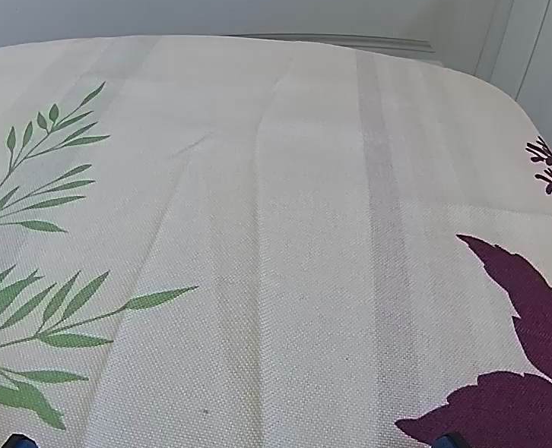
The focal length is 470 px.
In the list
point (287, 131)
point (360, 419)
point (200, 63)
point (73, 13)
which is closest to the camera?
point (360, 419)

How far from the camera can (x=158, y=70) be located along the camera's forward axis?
0.246 m

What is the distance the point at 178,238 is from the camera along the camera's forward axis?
152 mm

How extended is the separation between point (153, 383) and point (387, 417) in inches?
2.45

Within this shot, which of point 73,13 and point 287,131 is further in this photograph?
point 73,13

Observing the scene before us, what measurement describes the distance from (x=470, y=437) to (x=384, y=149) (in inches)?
4.99

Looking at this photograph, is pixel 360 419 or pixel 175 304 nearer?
pixel 360 419

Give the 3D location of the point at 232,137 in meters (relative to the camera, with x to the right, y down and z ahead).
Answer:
(-0.018, -0.037, 0.197)

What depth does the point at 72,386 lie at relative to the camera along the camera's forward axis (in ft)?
0.366

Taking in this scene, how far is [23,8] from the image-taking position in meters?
0.450

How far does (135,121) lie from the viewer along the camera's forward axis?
0.674 ft

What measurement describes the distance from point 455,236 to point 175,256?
9.9 centimetres

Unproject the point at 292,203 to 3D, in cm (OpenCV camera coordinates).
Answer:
(0.6, -0.8, 16.9)

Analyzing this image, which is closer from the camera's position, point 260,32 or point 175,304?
point 175,304

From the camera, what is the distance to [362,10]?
55.5cm

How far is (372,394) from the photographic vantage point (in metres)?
0.117

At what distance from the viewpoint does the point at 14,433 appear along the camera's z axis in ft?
0.324

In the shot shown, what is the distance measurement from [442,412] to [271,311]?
0.057 meters

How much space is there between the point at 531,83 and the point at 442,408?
0.619 m

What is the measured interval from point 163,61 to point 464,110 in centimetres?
16.8

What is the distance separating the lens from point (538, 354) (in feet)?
0.423

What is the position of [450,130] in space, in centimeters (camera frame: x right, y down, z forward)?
(8.6, -4.8, 21.9)

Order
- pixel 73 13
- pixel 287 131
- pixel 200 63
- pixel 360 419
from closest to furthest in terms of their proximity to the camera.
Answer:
1. pixel 360 419
2. pixel 287 131
3. pixel 200 63
4. pixel 73 13
